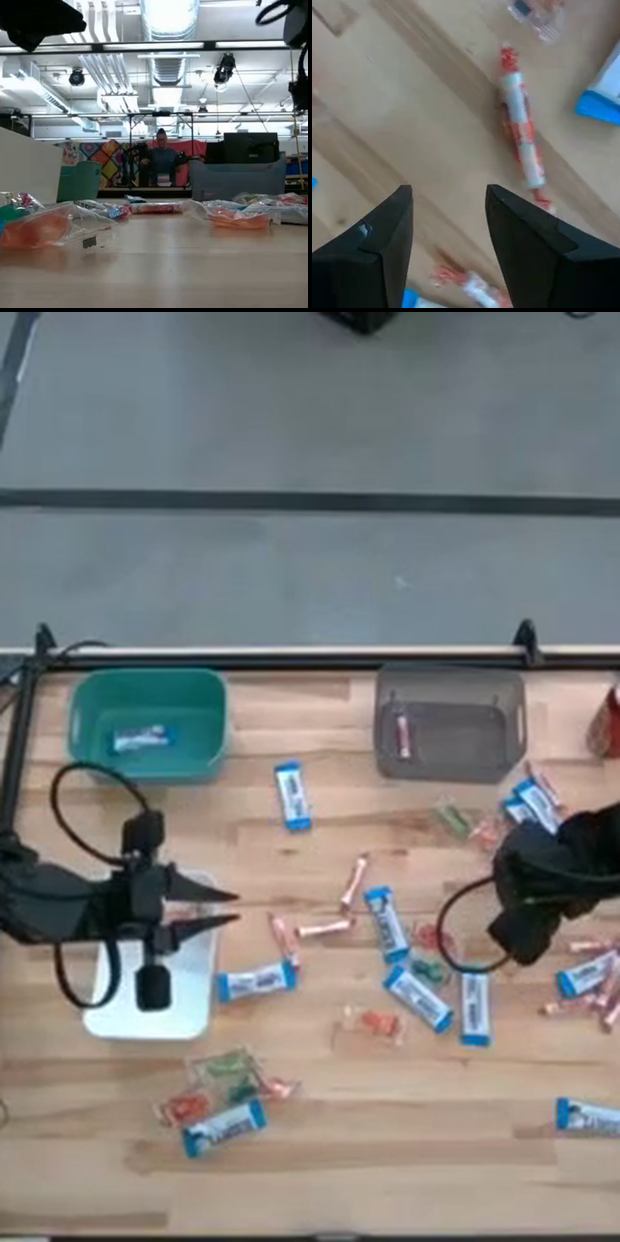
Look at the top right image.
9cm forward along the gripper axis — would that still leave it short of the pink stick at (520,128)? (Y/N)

N

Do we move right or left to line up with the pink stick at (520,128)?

right

